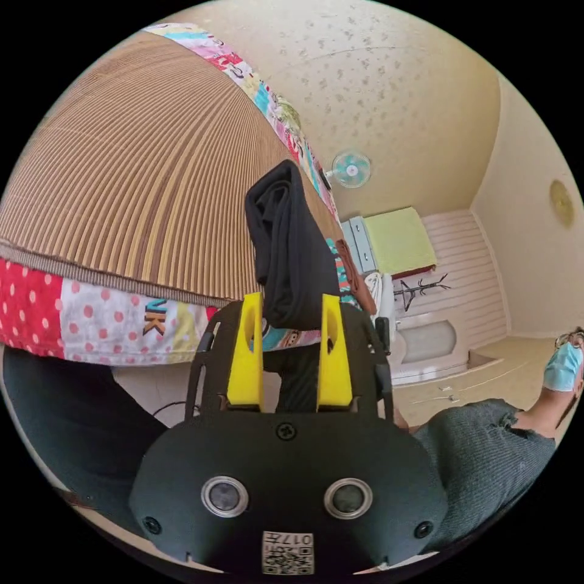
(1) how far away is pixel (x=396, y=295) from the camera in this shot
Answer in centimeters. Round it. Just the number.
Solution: 253
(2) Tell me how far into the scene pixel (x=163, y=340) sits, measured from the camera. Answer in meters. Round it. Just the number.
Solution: 0.17
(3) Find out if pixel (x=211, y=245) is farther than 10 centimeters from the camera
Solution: yep
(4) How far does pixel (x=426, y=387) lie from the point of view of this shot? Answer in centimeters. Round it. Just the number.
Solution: 141
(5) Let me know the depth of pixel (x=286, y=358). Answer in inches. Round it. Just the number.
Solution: 28
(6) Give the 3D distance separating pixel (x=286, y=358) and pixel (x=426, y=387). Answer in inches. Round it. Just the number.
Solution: 71
